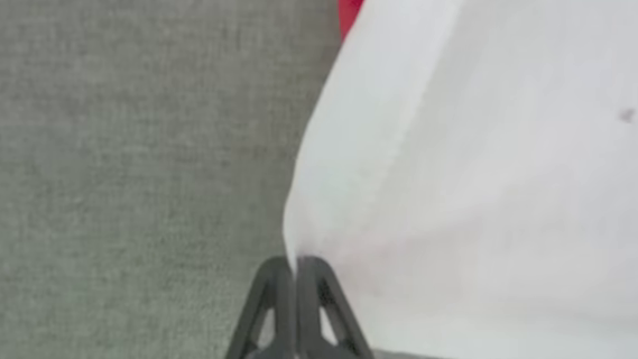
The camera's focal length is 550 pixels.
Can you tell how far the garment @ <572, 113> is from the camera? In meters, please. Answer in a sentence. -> The z-distance from the camera to the garment @ <572, 113> is 0.123 m.
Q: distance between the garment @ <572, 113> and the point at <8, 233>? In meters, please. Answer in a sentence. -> distance from the garment @ <572, 113> to the point at <8, 233> is roughly 0.129 m
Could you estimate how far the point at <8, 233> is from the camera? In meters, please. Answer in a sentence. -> The distance from the camera to the point at <8, 233> is 0.121 m.
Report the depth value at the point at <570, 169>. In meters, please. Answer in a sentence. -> In camera coordinates, the point at <570, 169> has a depth of 0.125 m.
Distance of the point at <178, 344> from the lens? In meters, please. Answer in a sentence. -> From the viewpoint of this photo, the point at <178, 344> is 0.132 m away.
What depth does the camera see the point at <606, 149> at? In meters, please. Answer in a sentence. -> The depth of the point at <606, 149> is 0.125 m.
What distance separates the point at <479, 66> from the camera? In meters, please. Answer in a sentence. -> The depth of the point at <479, 66> is 0.119 m.
